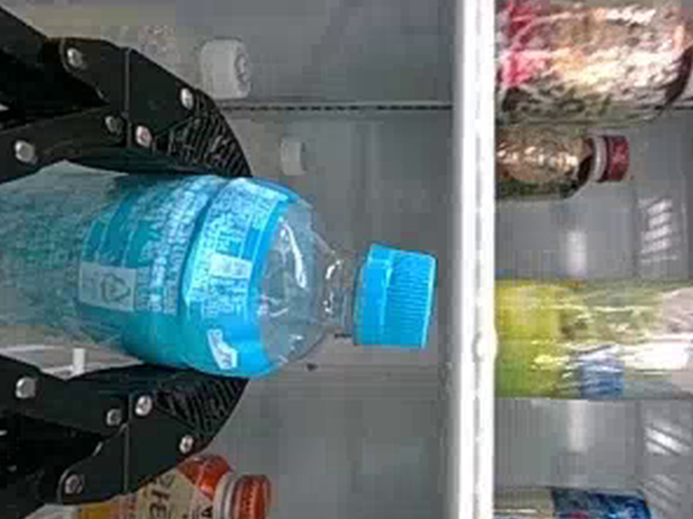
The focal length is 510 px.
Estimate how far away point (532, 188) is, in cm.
39.8
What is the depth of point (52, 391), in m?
0.10
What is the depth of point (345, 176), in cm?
55.9
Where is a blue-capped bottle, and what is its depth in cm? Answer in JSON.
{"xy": [176, 270], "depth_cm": 13.5}
